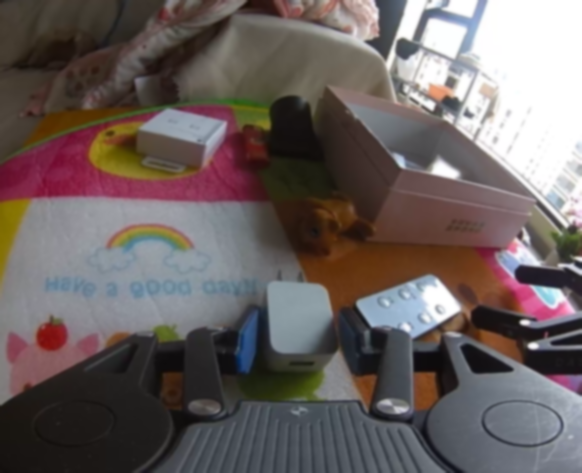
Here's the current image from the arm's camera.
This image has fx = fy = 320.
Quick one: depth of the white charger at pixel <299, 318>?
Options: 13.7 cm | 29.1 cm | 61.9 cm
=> 13.7 cm
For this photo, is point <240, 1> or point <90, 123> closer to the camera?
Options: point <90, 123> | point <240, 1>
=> point <90, 123>
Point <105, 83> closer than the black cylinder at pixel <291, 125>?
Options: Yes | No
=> No
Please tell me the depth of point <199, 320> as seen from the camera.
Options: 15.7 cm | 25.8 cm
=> 15.7 cm
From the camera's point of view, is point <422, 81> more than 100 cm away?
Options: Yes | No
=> Yes
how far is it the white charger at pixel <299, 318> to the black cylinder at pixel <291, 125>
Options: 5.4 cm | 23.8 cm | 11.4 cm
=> 23.8 cm
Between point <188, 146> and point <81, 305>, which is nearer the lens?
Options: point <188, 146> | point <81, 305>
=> point <81, 305>
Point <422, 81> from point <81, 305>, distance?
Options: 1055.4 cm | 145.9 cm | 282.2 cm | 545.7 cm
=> 282.2 cm
